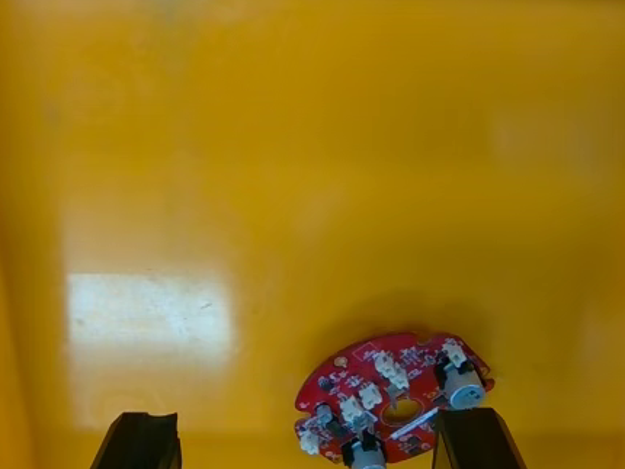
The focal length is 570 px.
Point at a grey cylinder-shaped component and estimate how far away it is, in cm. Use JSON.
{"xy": [460, 389], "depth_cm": 24.3}
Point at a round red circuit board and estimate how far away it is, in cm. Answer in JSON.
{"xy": [339, 376], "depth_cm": 25.2}
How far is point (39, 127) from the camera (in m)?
0.22
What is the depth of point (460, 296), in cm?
25.5
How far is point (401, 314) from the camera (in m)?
0.26
